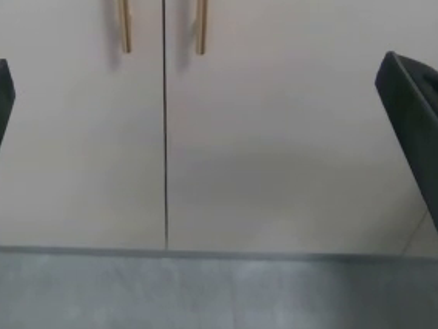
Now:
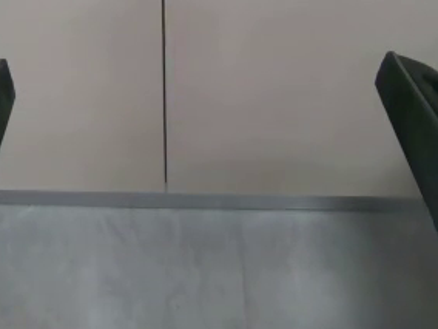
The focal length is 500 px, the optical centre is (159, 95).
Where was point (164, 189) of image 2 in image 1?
[164, 246]
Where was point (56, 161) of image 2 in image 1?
[71, 225]
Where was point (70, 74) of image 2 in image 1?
[85, 162]
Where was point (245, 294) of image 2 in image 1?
out of view
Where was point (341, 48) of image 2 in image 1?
[316, 144]
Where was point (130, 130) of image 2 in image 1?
[136, 202]
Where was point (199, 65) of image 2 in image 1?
[195, 156]
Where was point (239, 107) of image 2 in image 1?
[230, 186]
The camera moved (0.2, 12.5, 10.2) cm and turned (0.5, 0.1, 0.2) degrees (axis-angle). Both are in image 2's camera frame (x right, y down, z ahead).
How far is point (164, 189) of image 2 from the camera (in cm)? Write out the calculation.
In image 1: (164, 246)
Lens distortion: small
With the camera's turn undone = (164, 246) rotated by (-0.5, -0.1, -0.2) degrees = (164, 251)
Shift in y = 251 - 189 = 62 px
Pixels from centre = 251 - 95 = 156 px
Depth = (focal length * move down - pixels from centre * move ahead) / shift = (500 * 12.5 - 156 * 10.2) / 62 = (6250 - 1591.2) / 62 = 4658.8 / 62 = 75.1 cm
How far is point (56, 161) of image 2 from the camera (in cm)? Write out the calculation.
In image 1: (71, 225)
Lens distortion: small
With the camera's turn undone = (71, 225) rotated by (-0.5, -0.1, -0.2) degrees = (70, 230)
Shift in y = 230 - 161 = 69 px
Pixels from centre = 230 - 95 = 135 px
Depth = (focal length * move down - pixels from centre * move ahead) / shift = (500 * 12.5 - 135 * 10.2) / 69 = (6250 - 1377) / 69 = 4873 / 69 = 70.6 cm
